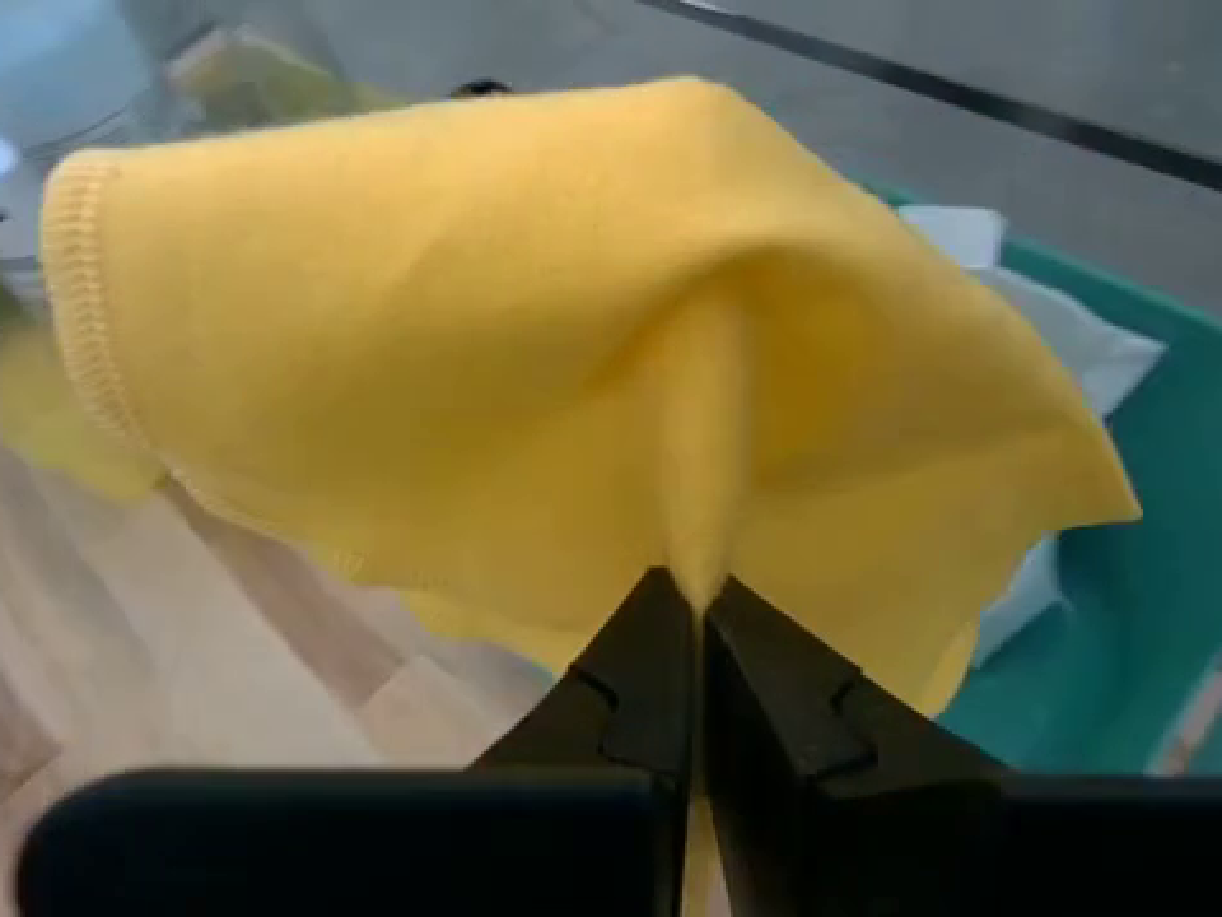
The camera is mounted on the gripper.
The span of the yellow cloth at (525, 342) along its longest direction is 6.0 inches.
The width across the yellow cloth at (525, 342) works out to 3.3 inches.
